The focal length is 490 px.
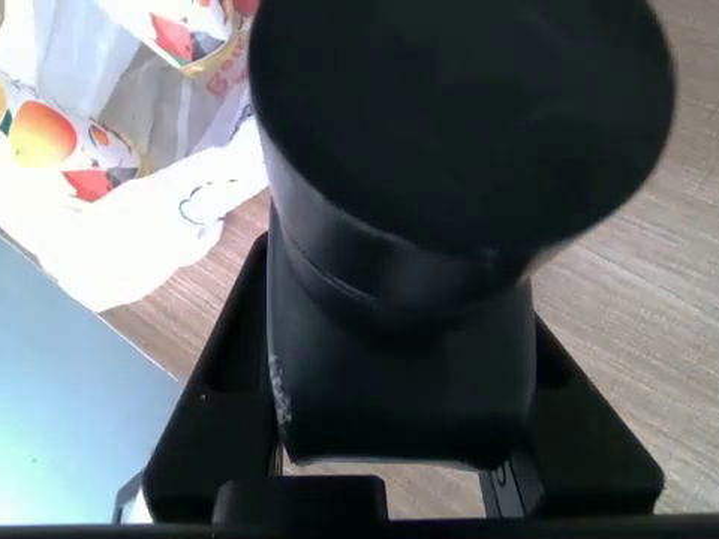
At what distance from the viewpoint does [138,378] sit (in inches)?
42.45

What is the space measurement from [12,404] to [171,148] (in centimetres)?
117.6

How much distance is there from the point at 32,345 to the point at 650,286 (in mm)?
1367

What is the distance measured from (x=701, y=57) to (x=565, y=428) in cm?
27.2

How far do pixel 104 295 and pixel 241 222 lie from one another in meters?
0.113

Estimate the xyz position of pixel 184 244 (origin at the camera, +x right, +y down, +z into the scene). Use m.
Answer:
(-0.122, -0.017, 0.329)

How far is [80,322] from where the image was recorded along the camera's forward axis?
3.769 ft

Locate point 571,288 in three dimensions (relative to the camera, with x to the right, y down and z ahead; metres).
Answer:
(0.109, 0.010, 0.262)

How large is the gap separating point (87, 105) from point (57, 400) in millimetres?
1019

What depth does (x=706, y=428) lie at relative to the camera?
0.235 metres

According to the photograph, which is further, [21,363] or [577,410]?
[21,363]

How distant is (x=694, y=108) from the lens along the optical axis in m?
0.262

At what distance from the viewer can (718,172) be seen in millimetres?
254

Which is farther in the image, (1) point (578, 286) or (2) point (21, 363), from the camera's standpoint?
(2) point (21, 363)

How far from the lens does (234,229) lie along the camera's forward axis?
0.334 m

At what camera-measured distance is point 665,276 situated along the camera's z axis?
25.1 centimetres

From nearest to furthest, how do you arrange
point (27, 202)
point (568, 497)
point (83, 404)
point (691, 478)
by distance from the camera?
point (568, 497), point (691, 478), point (27, 202), point (83, 404)

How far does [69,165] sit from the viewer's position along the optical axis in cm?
30.9

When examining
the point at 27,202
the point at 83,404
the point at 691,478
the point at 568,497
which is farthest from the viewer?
the point at 83,404

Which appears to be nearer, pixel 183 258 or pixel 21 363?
pixel 183 258

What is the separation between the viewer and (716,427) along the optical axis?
235 millimetres

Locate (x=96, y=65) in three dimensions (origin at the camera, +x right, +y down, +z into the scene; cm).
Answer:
(-21.6, -16.8, 37.9)

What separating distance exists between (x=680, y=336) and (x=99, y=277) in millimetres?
342
